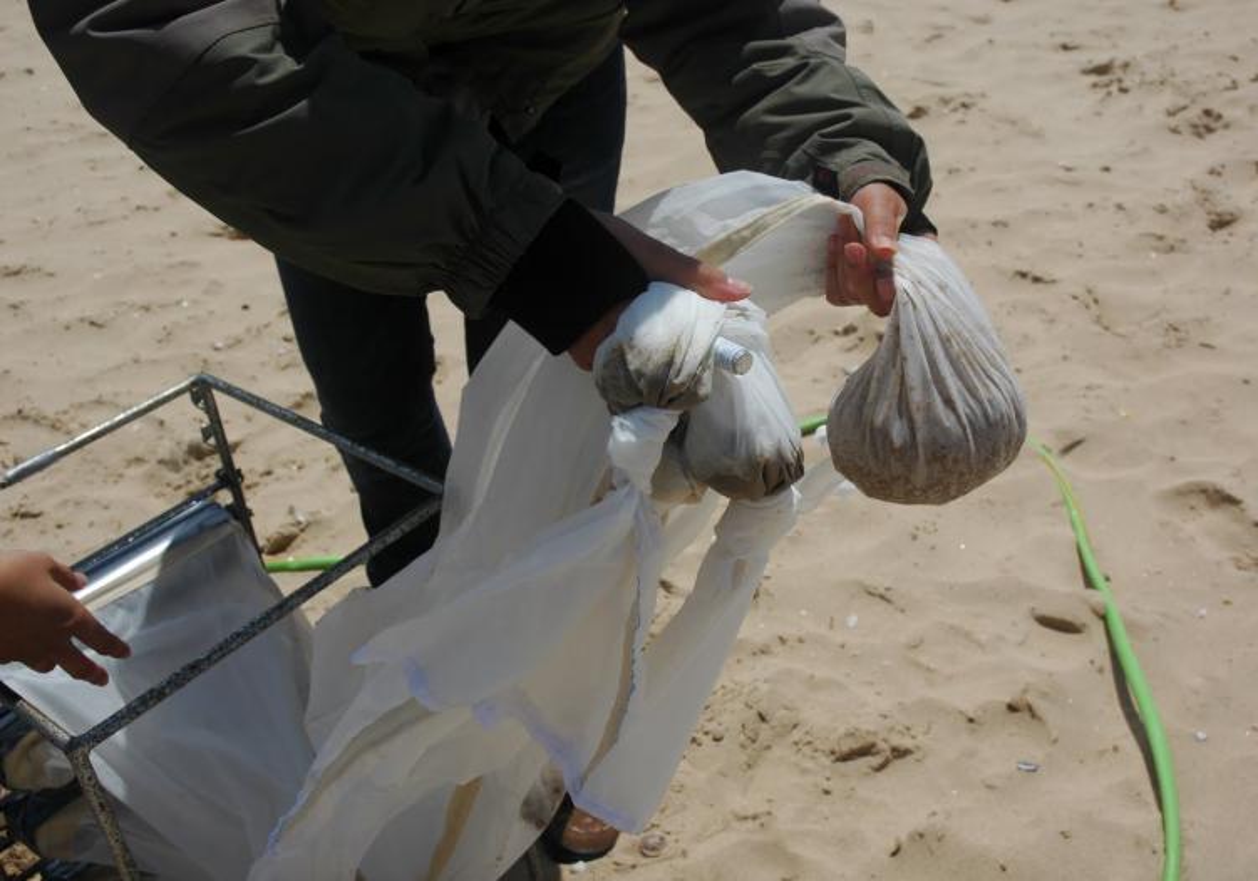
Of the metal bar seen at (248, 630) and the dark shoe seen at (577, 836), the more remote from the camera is the dark shoe.
